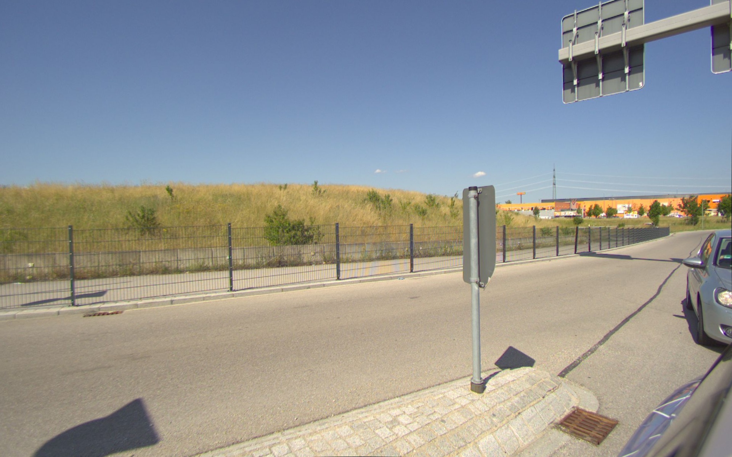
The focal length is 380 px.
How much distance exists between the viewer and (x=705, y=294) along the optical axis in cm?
482

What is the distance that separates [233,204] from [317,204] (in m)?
4.92

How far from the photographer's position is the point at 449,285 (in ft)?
28.7

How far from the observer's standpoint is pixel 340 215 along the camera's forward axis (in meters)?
22.3

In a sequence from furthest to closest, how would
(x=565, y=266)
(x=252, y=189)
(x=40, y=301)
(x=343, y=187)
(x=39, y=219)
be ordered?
(x=343, y=187) → (x=252, y=189) → (x=39, y=219) → (x=565, y=266) → (x=40, y=301)

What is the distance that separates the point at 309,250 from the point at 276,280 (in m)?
4.64

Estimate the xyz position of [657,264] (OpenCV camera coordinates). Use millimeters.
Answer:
(11439, 1502, 14594)

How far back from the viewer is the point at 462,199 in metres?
44.9

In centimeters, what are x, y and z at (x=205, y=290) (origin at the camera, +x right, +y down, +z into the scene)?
(-328, 135, 796)

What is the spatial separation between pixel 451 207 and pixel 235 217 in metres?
25.1

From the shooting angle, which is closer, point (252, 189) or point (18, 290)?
point (18, 290)

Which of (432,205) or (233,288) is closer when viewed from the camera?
(233,288)

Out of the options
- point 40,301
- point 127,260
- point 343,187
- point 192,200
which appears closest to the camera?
point 40,301

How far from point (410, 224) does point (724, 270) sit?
18659mm

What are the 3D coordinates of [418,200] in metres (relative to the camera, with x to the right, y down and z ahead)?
(5.45, -2.19, 35.92)

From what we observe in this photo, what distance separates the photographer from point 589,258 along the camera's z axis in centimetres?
1662

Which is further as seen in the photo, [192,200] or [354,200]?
[354,200]

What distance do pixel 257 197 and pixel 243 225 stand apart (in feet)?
16.3

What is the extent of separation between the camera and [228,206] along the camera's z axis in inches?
771

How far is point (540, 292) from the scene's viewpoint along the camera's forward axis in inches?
320

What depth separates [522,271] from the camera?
11630mm

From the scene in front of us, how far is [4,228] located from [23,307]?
769 centimetres

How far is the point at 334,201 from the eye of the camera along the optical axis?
961 inches
